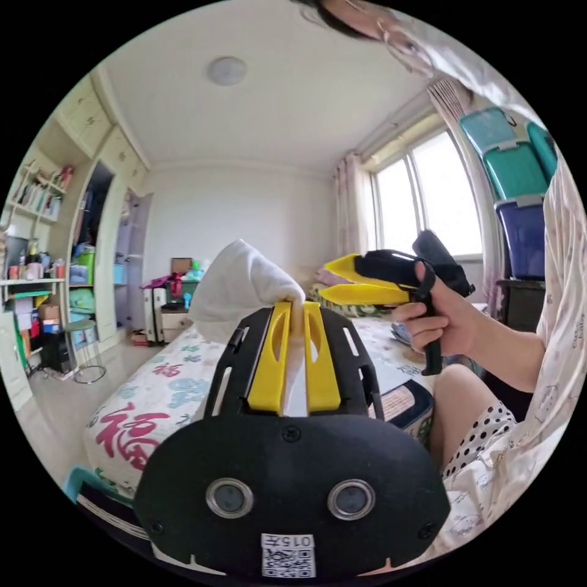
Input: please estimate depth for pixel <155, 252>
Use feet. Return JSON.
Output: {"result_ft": 10.2}
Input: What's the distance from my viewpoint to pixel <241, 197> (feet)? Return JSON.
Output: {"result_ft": 11.8}
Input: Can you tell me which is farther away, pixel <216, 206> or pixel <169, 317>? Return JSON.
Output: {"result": "pixel <216, 206>"}
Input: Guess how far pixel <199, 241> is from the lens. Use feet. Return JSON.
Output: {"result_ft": 11.2}
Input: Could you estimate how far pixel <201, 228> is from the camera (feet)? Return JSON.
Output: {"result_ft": 11.2}
